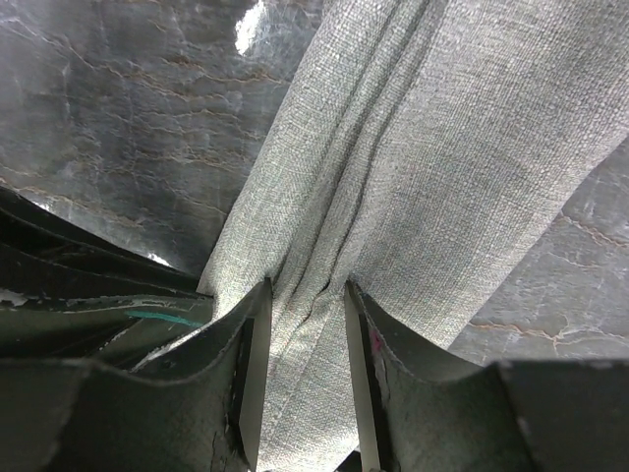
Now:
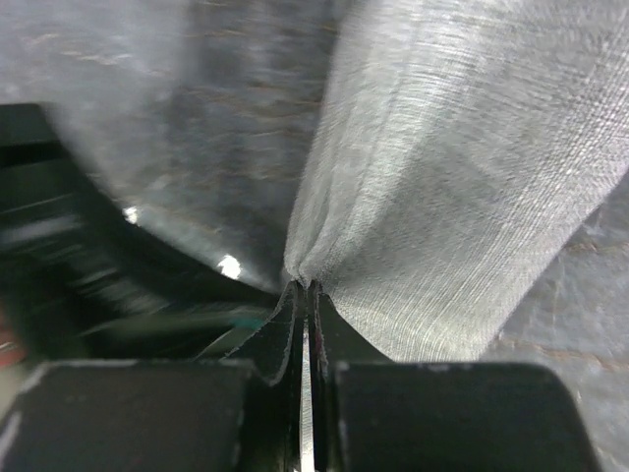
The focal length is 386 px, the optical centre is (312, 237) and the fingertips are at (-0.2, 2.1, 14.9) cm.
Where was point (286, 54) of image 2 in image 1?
[208, 26]
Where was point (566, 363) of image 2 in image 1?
[491, 334]
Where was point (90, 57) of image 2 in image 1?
out of view
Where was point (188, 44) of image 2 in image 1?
[93, 10]
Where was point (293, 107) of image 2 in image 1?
[218, 85]
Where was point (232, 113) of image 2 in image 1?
[150, 91]
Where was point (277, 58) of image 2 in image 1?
[198, 31]
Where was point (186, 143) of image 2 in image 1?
[97, 124]
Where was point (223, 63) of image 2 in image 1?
[137, 34]
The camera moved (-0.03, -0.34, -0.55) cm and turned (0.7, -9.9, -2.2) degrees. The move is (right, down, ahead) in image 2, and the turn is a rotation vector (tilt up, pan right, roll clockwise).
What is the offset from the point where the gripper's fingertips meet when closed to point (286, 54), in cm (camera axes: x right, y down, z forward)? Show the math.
In image 1: (208, 26)
Lens distortion: small, but the parallax is too slight for a reliable depth
Estimated depth ~ 12.9 cm
Right of the camera = (x - centre x) * depth / focal length = (286 - 312) * 12.9 / 386 = -0.9 cm
Down from the camera = (y - centre y) * depth / focal length = (54 - 237) * 12.9 / 386 = -6.1 cm
Offset = (right, down, depth) - fingertips = (-0.9, -6.1, 12.9) - (-0.2, 2.1, 14.9) = (-0.7, -8.2, -2.0) cm
Is that point where the fingertips would close? no
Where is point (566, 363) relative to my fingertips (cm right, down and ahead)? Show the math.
In image 1: (491, 334)
Lens distortion: small, but the parallax is too slight for a reliable depth
Estimated depth ~ 15.1 cm
Right of the camera ~ 10.1 cm
Down from the camera ~ 5.0 cm
Offset = (right, down, depth) - fingertips = (10.1, 5.0, 15.1) - (-0.2, 2.1, 14.9) = (10.3, 2.9, 0.2) cm
Is that point where the fingertips would close? no
